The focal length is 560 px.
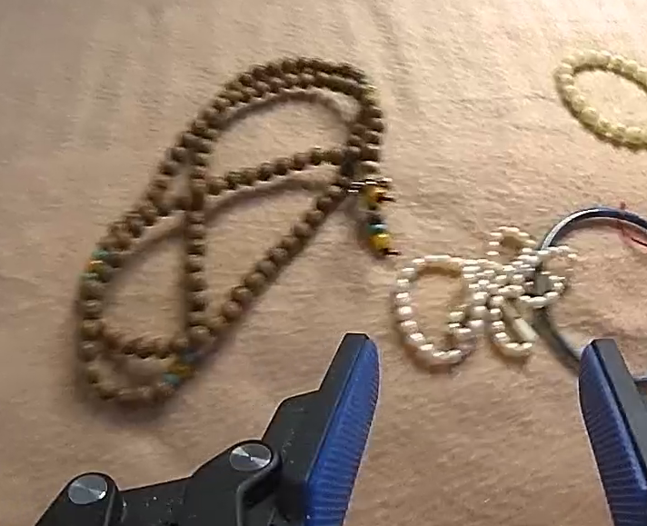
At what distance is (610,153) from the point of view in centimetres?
20.9

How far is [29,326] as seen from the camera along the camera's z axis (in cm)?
17.6

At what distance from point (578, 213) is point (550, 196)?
13 millimetres

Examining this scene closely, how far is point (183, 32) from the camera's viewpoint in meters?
0.241

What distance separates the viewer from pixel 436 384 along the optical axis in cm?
16.8

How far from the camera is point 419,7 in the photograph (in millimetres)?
251

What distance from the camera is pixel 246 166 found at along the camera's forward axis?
0.677 ft

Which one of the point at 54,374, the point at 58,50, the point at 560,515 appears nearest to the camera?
the point at 560,515

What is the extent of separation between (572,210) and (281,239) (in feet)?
0.356

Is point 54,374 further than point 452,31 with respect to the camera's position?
No

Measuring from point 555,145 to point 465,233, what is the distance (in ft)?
0.201

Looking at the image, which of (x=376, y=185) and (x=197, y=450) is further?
(x=376, y=185)

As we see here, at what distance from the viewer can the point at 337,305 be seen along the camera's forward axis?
18.1cm

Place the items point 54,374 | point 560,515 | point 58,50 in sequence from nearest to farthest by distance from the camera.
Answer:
point 560,515
point 54,374
point 58,50

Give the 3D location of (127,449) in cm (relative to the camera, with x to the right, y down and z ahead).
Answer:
(-6.3, 5.7, 16.0)

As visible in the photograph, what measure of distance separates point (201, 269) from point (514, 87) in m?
0.153

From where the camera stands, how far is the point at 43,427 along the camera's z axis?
0.162 m

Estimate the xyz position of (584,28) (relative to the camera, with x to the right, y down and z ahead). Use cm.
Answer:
(13.2, -12.3, 24.9)

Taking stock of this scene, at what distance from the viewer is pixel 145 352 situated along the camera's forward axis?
166 millimetres

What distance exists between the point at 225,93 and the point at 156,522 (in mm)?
177

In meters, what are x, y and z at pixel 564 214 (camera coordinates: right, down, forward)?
(0.090, -0.018, 0.195)

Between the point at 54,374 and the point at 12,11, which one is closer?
the point at 54,374

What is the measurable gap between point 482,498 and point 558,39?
217 mm
